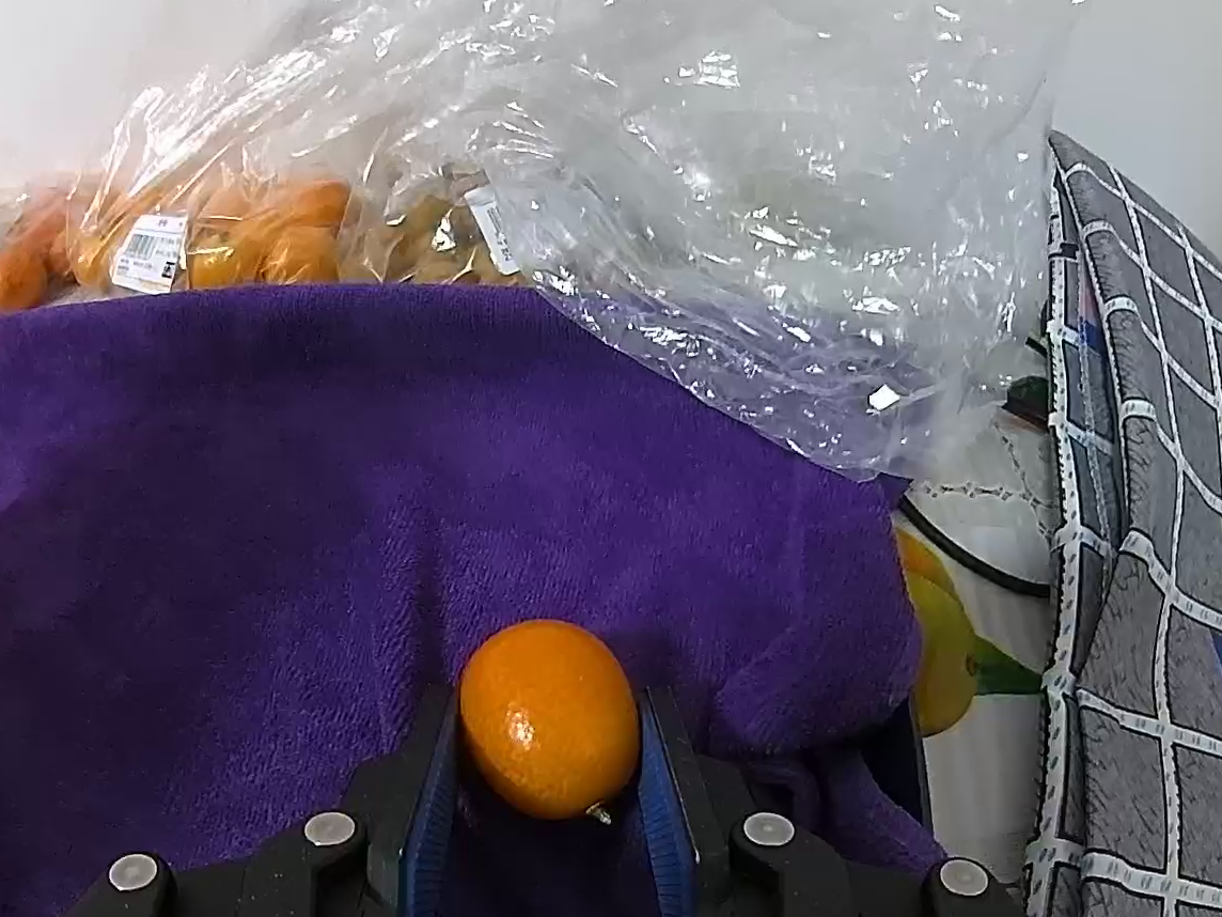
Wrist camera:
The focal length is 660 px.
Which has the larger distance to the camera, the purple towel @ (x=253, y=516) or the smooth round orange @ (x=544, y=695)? purple towel
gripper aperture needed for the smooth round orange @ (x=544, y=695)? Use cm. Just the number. 2.9
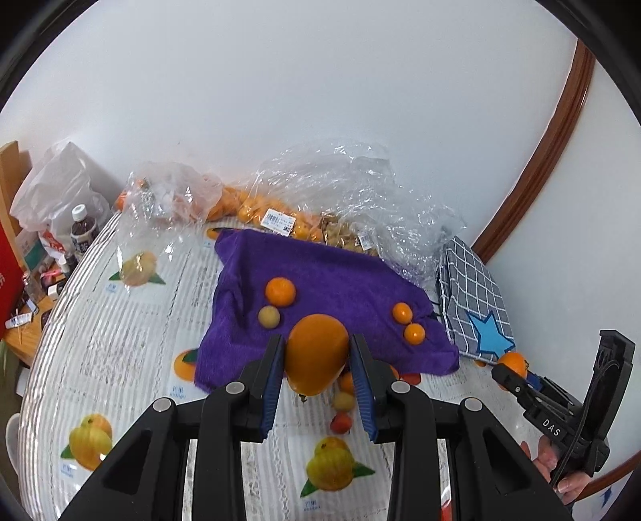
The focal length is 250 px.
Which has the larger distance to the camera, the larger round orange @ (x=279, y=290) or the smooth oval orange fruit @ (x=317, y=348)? larger round orange
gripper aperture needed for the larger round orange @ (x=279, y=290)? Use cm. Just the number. 4.0
